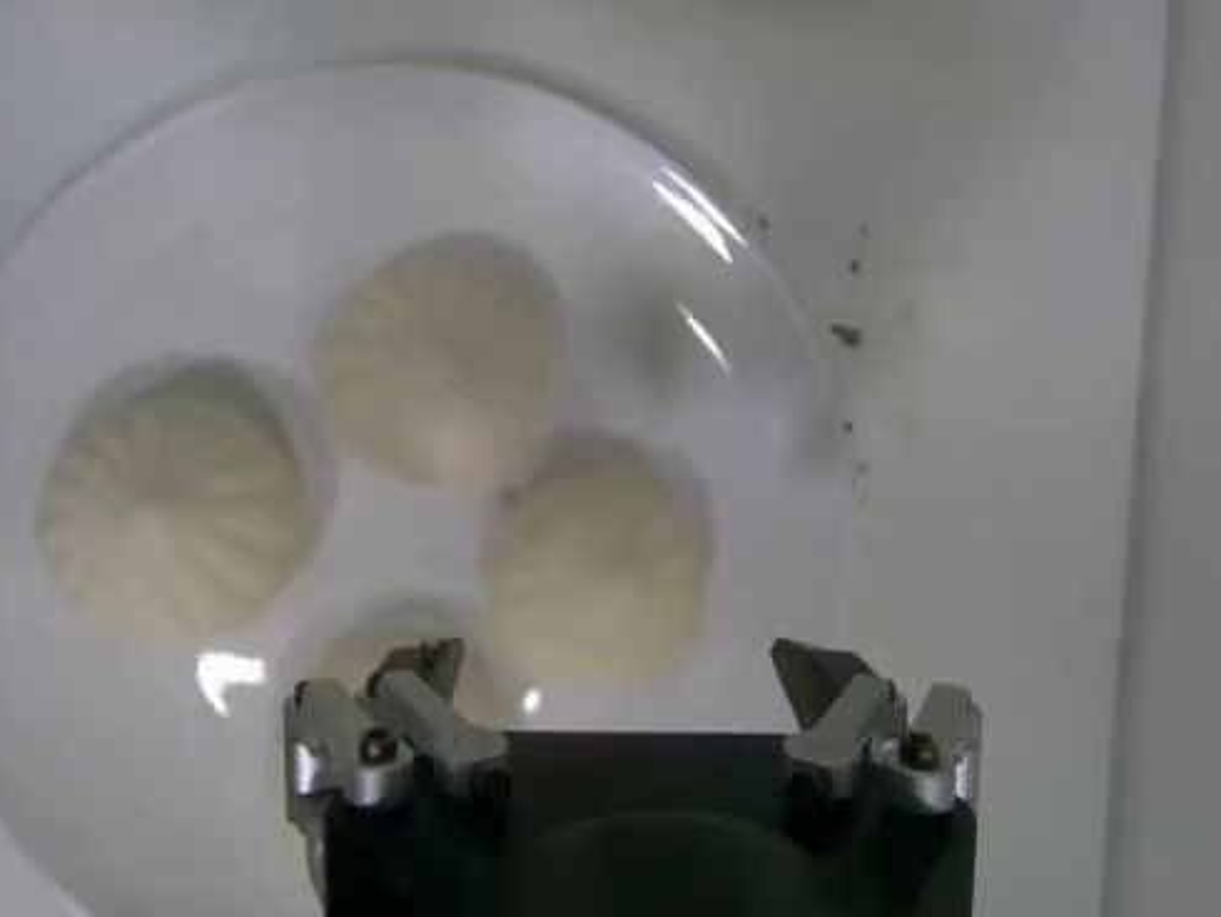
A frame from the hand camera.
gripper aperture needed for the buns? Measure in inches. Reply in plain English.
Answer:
About 3.5in.
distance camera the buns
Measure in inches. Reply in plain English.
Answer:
I'd estimate 11.9in.
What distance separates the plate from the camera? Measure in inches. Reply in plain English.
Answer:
Roughly 10.6in.
